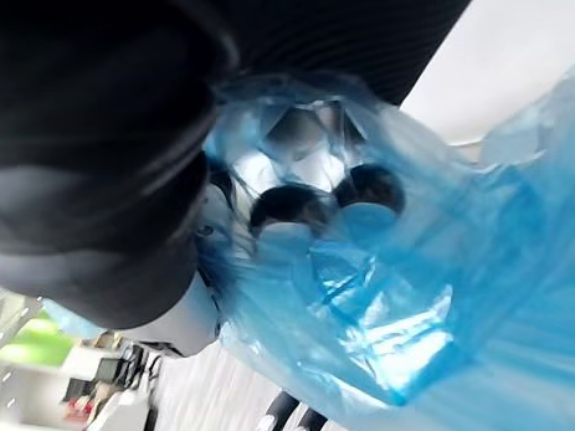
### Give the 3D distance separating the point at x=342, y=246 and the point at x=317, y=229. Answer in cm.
Approximately 0.8 centimetres.

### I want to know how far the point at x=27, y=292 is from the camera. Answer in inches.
Approximately 2.5 inches.

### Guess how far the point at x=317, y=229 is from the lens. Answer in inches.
Approximately 3.6 inches.

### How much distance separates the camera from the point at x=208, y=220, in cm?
Approximately 9.1 centimetres.

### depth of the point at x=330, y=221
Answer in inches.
Approximately 3.6 inches.

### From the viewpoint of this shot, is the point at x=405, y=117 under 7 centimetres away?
No.

